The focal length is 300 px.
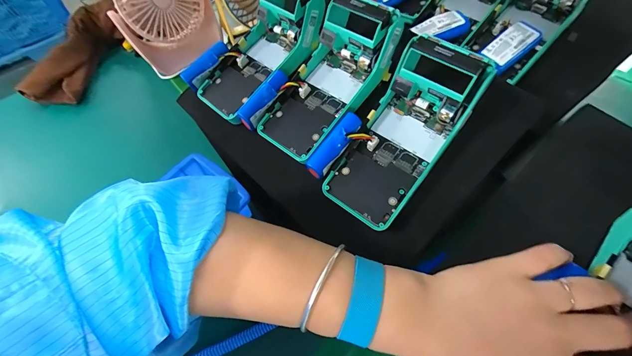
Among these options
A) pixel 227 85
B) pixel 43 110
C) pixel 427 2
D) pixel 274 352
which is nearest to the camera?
pixel 274 352

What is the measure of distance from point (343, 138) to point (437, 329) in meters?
0.171

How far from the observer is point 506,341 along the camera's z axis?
6.91 inches

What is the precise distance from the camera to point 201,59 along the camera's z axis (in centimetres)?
36.0

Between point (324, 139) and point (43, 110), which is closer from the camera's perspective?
point (324, 139)

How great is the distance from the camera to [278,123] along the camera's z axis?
0.328 m

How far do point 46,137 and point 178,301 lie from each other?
566 millimetres

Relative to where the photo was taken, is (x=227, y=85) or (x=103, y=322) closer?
(x=103, y=322)

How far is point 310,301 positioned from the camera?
190 mm

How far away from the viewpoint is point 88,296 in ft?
0.544

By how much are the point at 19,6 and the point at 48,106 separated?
1165mm

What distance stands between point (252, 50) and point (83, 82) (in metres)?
0.321

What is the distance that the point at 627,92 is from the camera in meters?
0.413

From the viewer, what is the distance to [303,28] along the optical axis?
1.093ft

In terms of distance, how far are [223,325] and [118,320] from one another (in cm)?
14.5

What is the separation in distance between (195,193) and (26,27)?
64.26 inches

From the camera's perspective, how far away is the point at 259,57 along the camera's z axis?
14.66 inches

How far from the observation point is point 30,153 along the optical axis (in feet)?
1.853

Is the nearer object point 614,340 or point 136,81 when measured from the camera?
point 614,340

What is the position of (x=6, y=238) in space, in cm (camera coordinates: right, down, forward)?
(-17.8, 3.5, 17.1)

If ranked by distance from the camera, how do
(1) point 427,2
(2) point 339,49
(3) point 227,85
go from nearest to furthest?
(2) point 339,49
(3) point 227,85
(1) point 427,2

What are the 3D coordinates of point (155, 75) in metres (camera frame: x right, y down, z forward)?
(-0.261, -0.167, 0.484)

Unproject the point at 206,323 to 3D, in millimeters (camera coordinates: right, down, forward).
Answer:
(-107, 142, 290)
